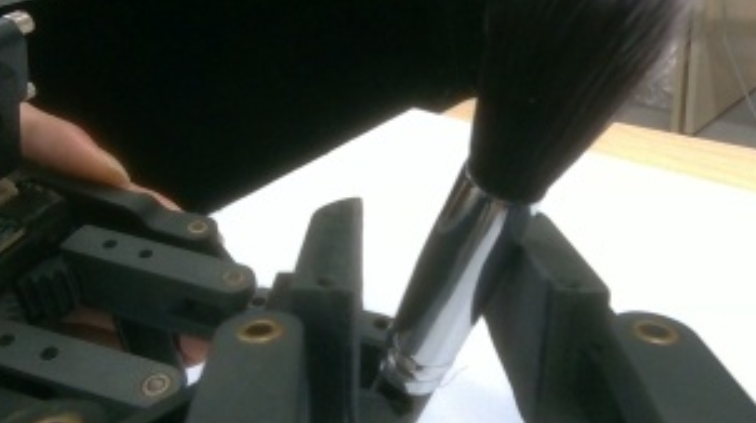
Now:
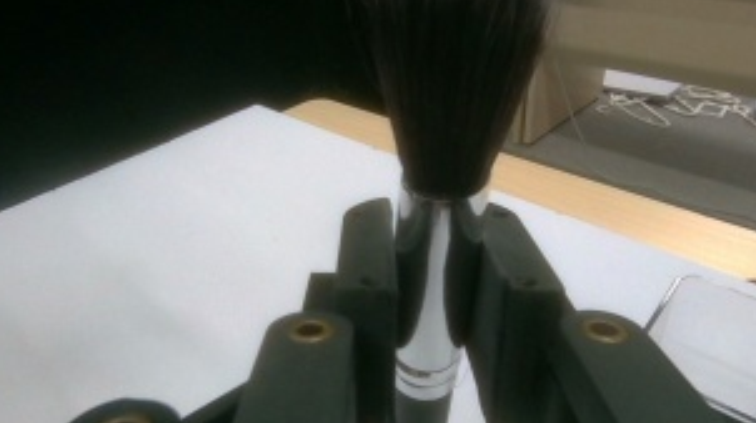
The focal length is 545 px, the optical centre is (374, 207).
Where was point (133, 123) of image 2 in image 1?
[278, 140]
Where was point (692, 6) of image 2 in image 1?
out of view
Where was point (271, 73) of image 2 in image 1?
[405, 80]
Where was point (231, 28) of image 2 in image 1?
[365, 38]
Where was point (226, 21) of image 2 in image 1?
[360, 31]
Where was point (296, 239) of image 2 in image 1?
hidden
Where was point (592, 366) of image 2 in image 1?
on the gripper
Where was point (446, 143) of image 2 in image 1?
on the gripper
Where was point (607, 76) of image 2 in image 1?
out of view
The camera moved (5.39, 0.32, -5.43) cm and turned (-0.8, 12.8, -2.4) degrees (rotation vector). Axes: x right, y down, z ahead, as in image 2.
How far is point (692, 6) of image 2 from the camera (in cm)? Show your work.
Same point in image 1: out of view, so can't triangulate
Depth ≈ 135.0 cm
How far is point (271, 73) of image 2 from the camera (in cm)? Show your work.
Same point in image 1: (405, 80)
Lens distortion: small
With the camera's turn undone = (405, 80) rotated by (0.8, -12.8, 2.4) degrees = (288, 69)
Disparity in x = 288 − 271 = 17 px
Pixels from centre = 288 − 374 = -86 px
Depth = (focal length × move right − pixels from centre × move ahead) ÷ disparity = (545 × 5.39 − (-86) × (-5.43)) ÷ 17 = (2937.55 − 466.98) ÷ 17 = 2470.57 ÷ 17 = 145.3 cm
